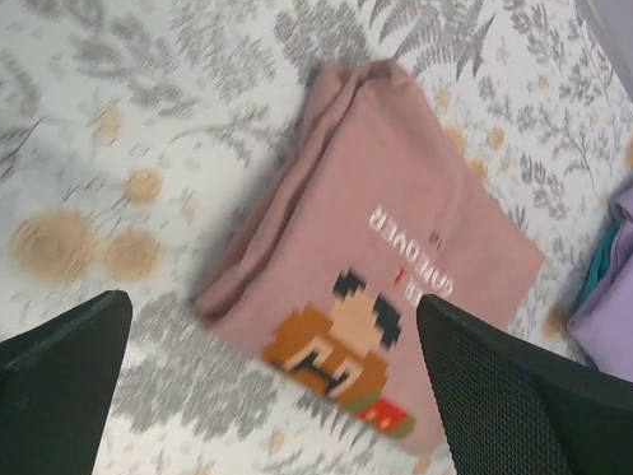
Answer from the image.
What's the depth of point (251, 403) in this frame? A rough figure will do. Approximately 34 centimetres
What's the depth of point (125, 229) in this frame? A rough figure will do. Approximately 27 centimetres
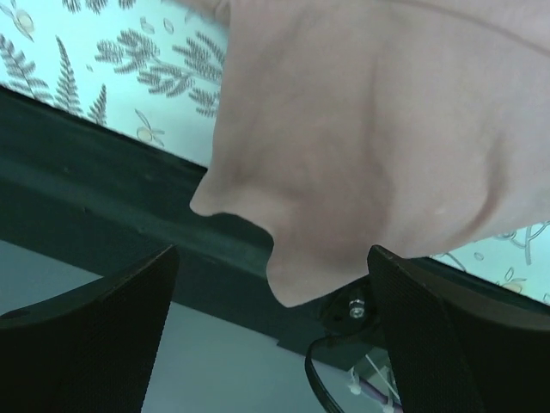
What's the depth of point (426, 128) in this frame? A rough figure will do. Approximately 16 centimetres
What's the depth of point (461, 336) in this frame? A rough figure will do. Approximately 7 centimetres
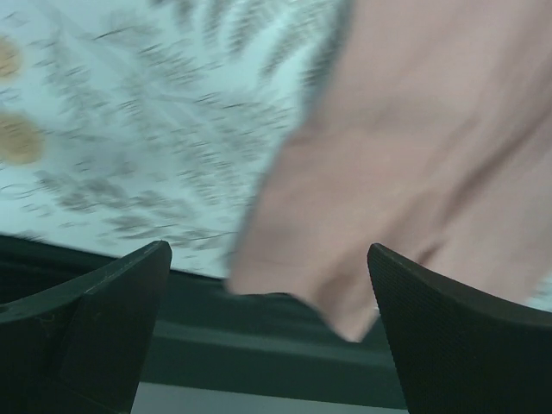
What's the depth of point (29, 338) in this frame? A rough figure will do. Approximately 6 centimetres
What's the depth of point (241, 65) in this frame? A rough figure will do. Approximately 16 centimetres
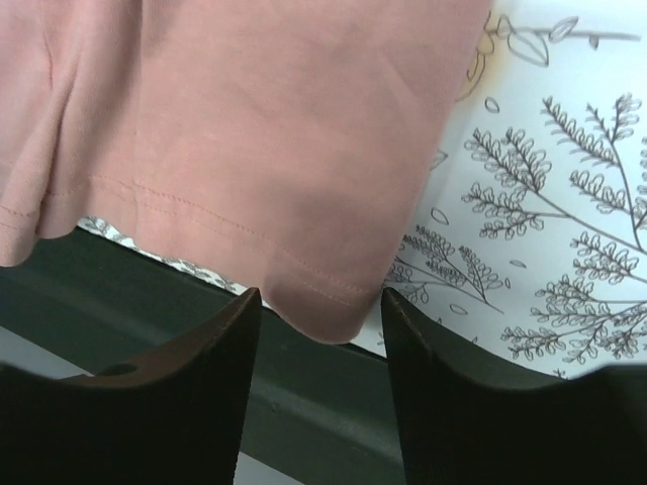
What's the depth of point (121, 190) in this frame? A rough figure will do. Approximately 17 centimetres
What's the depth of point (183, 398) in this frame? A rough figure will do. Approximately 7 centimetres
